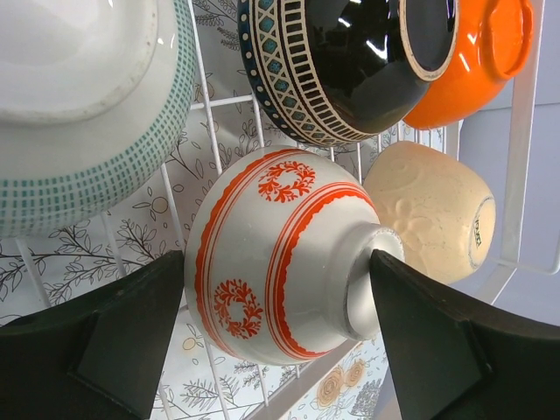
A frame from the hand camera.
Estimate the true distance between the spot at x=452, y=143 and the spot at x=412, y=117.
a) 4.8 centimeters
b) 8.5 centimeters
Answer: b
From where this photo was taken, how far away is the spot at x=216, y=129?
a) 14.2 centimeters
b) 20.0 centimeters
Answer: b
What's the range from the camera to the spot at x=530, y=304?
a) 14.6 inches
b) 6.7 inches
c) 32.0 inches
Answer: a
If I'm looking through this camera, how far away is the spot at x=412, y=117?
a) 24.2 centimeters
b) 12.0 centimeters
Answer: a
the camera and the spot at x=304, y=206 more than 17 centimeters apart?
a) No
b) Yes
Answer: a
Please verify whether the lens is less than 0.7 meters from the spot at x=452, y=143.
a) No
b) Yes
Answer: b
